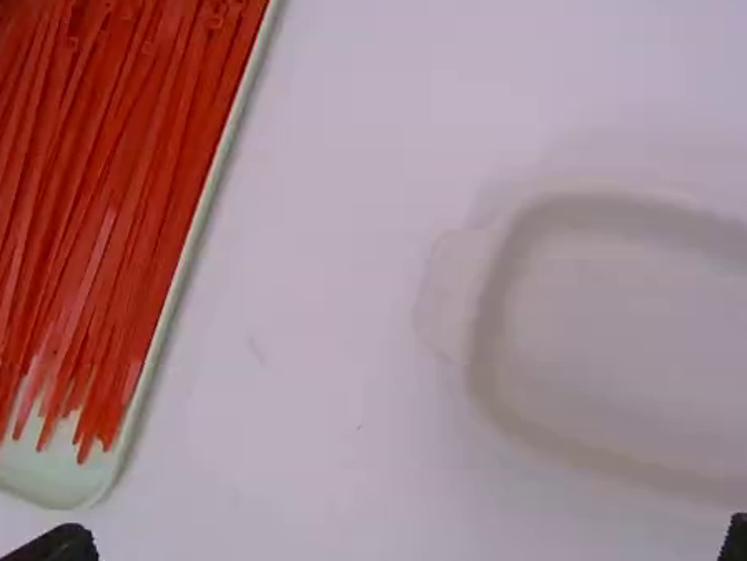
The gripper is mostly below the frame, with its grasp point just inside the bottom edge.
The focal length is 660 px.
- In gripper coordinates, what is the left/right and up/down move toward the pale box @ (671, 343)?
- right: 5.3in; down: 3.4in
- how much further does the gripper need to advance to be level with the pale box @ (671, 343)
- 9.0in
